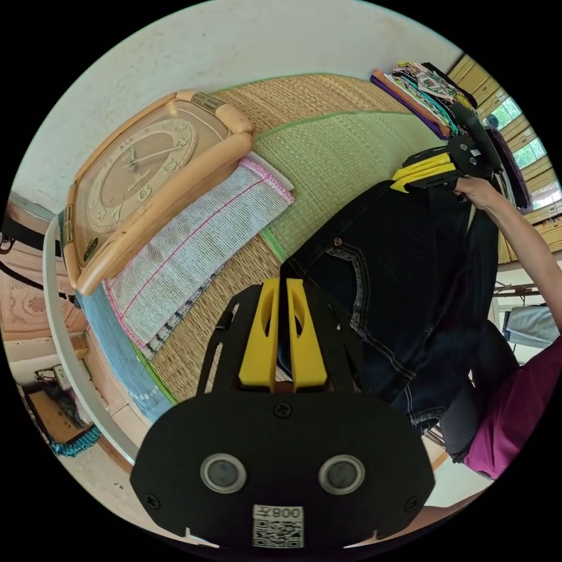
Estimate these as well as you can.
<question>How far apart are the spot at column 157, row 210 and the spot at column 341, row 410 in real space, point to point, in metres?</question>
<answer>0.269 m</answer>
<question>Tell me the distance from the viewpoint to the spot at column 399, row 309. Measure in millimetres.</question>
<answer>259 mm</answer>
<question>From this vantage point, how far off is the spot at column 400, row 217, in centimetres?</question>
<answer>26.9 cm</answer>
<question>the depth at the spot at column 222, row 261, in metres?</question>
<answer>0.239 m</answer>
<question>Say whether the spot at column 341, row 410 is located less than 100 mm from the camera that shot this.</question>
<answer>yes</answer>
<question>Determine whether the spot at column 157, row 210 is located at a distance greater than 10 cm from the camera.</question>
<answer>yes</answer>
